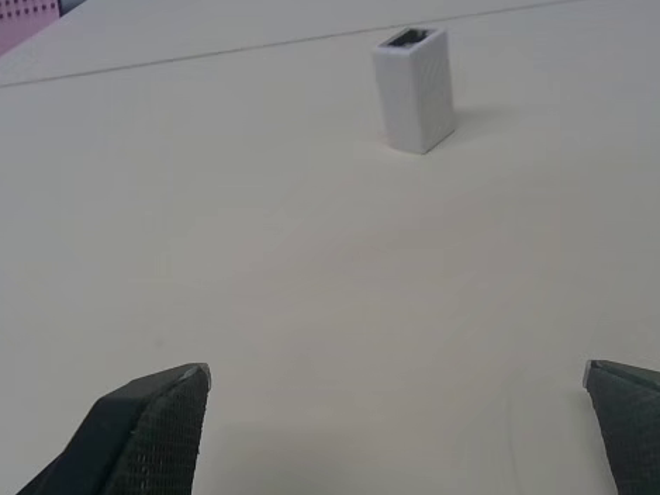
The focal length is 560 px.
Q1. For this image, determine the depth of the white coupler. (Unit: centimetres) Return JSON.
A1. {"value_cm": 19.1}

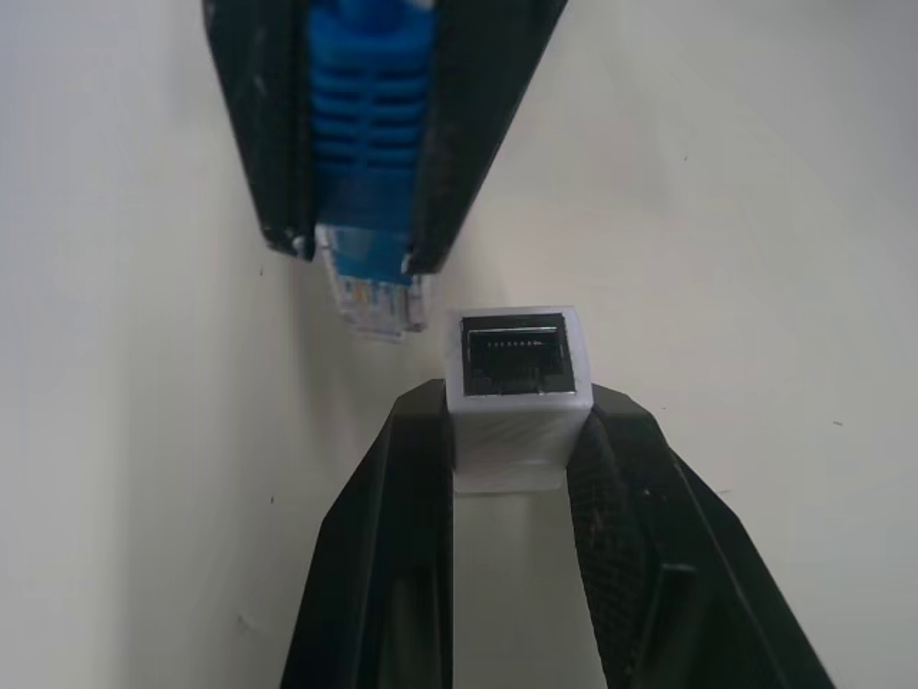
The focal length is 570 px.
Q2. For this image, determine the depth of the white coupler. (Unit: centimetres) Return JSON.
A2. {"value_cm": 8.0}

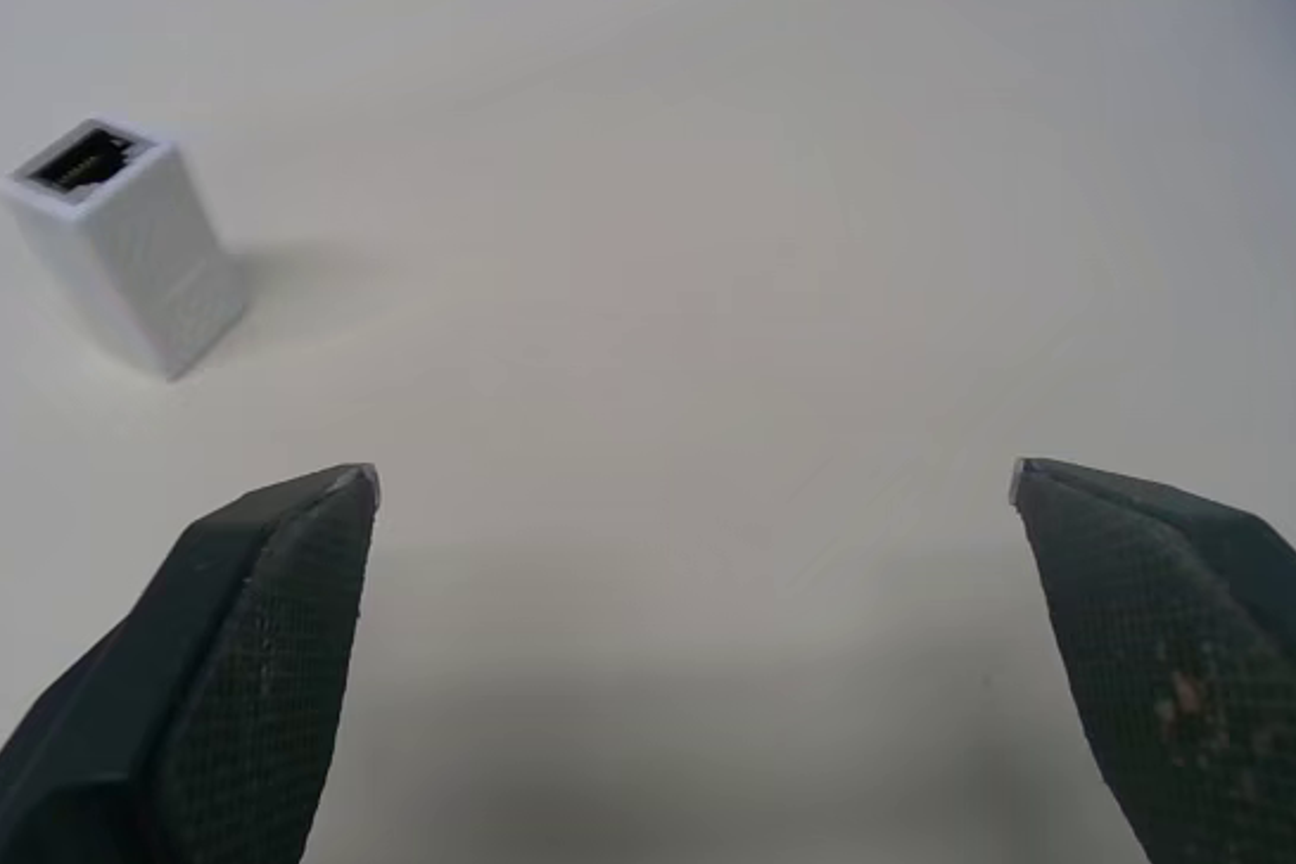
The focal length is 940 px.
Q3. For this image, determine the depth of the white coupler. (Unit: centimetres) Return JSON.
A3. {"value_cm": 14.0}

